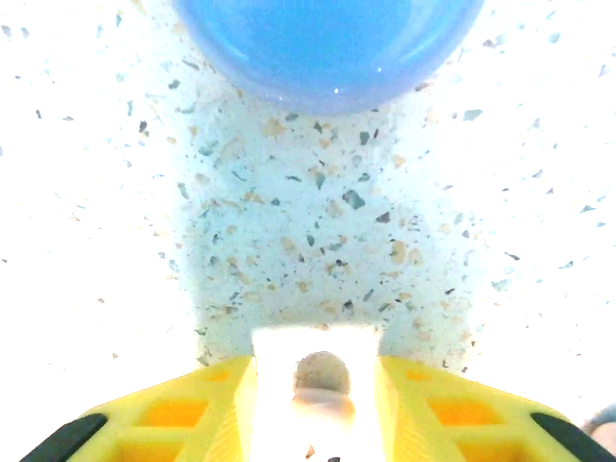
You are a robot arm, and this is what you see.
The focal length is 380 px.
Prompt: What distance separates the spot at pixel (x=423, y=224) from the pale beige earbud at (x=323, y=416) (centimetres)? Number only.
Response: 5.0

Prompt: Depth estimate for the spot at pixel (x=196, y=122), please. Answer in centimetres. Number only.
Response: 7.4

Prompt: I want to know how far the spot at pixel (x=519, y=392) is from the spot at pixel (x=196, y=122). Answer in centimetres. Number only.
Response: 10.1

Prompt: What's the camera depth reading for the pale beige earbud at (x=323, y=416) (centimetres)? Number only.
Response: 8.7

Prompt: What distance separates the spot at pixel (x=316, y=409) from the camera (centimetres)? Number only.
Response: 8.8

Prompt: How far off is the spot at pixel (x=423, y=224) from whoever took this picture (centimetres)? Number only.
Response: 8.1

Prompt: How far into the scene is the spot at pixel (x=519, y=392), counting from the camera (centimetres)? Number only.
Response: 9.6

